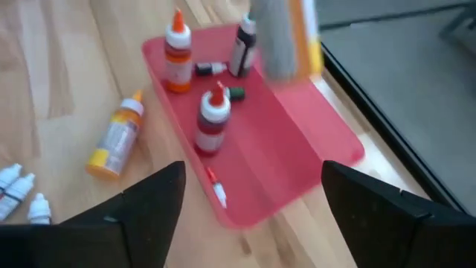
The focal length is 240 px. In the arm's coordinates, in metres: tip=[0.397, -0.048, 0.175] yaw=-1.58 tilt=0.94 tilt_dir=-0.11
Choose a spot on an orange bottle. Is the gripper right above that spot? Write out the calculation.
Orange bottle: pixel (179, 33)
Going straight down, the gripper lands at: (222, 241)
Offset right in the picture ≈ -0.066 m
Offset up in the picture ≈ 0.196 m
Picture right, in the arm's axes = (cos(yaw), sin(yaw)) = (cos(-1.58), sin(-1.58)) = (-0.009, -1.000)
Picture up, in the arm's axes = (-sin(yaw), cos(yaw)) = (1.000, -0.009)
Move = offset right × picture right + offset up × picture up = -0.066 × (-0.009, -1.000) + 0.196 × (1.000, -0.009) = (0.197, 0.064) m
Goal = tip + move = (0.397, -0.048) + (0.197, 0.064) = (0.594, 0.016) m
Distance to move = √(0.197² + 0.064²) = 0.207 m
Lined up (within 0.02 m)? 0.207 ≥ 0.02, so no
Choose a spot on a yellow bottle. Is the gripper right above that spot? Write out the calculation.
Yellow bottle: pixel (108, 159)
Going straight down, the gripper lands at: (222, 241)
Offset right in the picture ≈ -0.126 m
Offset up in the picture ≈ 0.069 m
Picture right, in the arm's axes = (cos(yaw), sin(yaw)) = (cos(-1.58), sin(-1.58)) = (-0.009, -1.000)
Picture up, in the arm's axes = (-sin(yaw), cos(yaw)) = (1.000, -0.009)
Move = offset right × picture right + offset up × picture up = -0.126 × (-0.009, -1.000) + 0.069 × (1.000, -0.009) = (0.070, 0.125) m
Goal = tip + move = (0.397, -0.048) + (0.070, 0.125) = (0.467, 0.077) m
Distance to move = √(0.070² + 0.125²) = 0.143 m
Lined up (within 0.02 m)? 0.143 ≥ 0.02, so no
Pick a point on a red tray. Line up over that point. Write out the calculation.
Red tray: pixel (265, 164)
Going straight down, the gripper lands at: (222, 241)
Offset right in the picture ≈ 0.053 m
Offset up in the picture ≈ 0.094 m
Picture right, in the arm's axes = (cos(yaw), sin(yaw)) = (cos(-1.58), sin(-1.58)) = (-0.009, -1.000)
Picture up, in the arm's axes = (-sin(yaw), cos(yaw)) = (1.000, -0.009)
Move = offset right × picture right + offset up × picture up = 0.053 × (-0.009, -1.000) + 0.094 × (1.000, -0.009) = (0.094, -0.054) m
Goal = tip + move = (0.397, -0.048) + (0.094, -0.054) = (0.491, -0.102) m
Distance to move = √(0.094² + (-0.054)²) = 0.108 m
Already lined up (within 0.02 m)? 0.108 ≥ 0.02, so no
